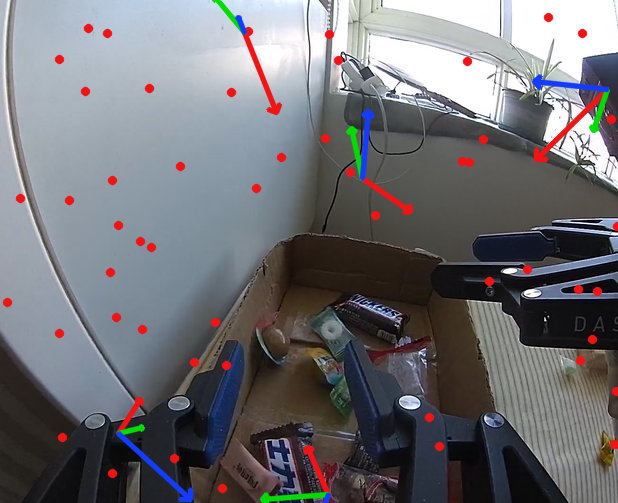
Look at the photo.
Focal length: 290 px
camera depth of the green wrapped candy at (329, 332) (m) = 0.25
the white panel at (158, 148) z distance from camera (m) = 0.15
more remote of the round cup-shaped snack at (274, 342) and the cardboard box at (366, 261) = cardboard box
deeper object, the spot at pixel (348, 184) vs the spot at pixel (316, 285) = spot at pixel (348, 184)
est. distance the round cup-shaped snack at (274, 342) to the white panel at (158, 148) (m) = 0.16
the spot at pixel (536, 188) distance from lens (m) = 0.54
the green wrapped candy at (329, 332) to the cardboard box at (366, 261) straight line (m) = 0.08
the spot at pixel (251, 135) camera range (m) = 0.28
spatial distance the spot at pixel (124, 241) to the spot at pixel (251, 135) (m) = 0.19
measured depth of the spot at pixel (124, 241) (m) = 0.14
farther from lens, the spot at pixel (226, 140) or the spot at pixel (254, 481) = spot at pixel (226, 140)
